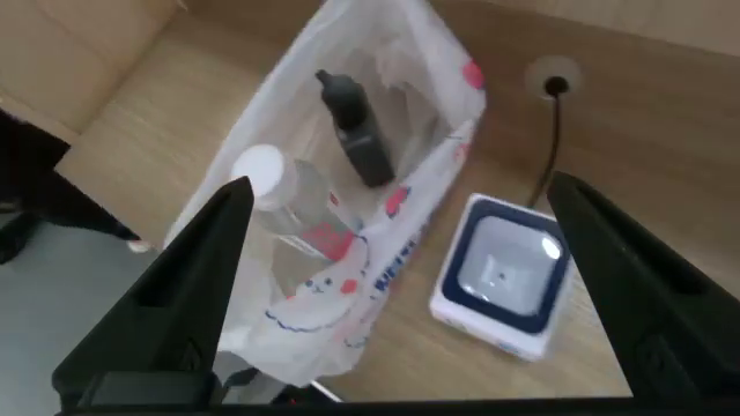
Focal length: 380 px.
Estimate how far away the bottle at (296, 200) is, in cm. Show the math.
Actual span ≈ 5.2 cm
Opposite edges: (268, 229), (321, 176)
Span in pixels = √((321 − 268)² + (229 − 176)²) = 75 px
Distance from the camera = focal length × actual span ÷ span in pixels = 380 × 5.2 ÷ 75 = 26.3 cm
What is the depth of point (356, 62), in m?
0.366
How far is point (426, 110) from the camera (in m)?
0.390
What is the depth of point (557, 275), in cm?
28.4
